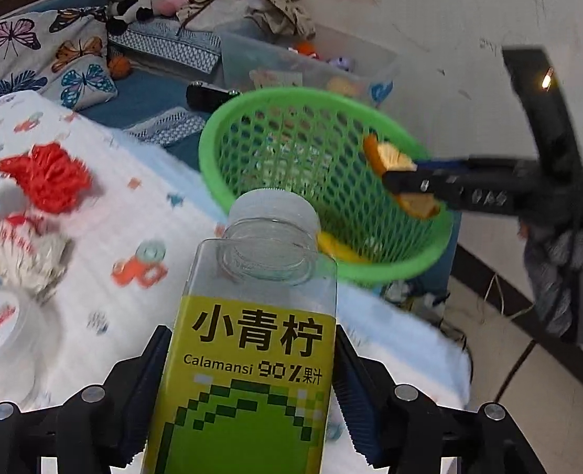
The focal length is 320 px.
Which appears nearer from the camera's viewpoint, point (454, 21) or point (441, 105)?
point (454, 21)

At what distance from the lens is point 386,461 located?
0.205 feet

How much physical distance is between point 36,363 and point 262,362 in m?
0.168

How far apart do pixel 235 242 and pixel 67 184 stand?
0.569ft

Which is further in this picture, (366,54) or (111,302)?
(366,54)

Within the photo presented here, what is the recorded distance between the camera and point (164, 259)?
0.214 metres

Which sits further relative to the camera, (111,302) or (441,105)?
(441,105)

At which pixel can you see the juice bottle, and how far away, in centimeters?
(248, 418), 7.7 centimeters

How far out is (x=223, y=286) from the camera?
99 mm

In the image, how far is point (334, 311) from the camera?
102 millimetres

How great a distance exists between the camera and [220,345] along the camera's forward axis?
0.087 meters

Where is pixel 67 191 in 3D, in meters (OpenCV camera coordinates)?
(-0.167, -0.037, 0.200)

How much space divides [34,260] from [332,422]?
21.4 cm

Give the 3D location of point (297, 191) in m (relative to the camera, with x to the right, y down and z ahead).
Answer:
(0.009, -0.070, 0.498)

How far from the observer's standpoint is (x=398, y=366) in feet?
0.654

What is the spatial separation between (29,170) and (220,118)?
19.4 centimetres

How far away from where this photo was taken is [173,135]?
2.492 feet

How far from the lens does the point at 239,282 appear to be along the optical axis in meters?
0.100
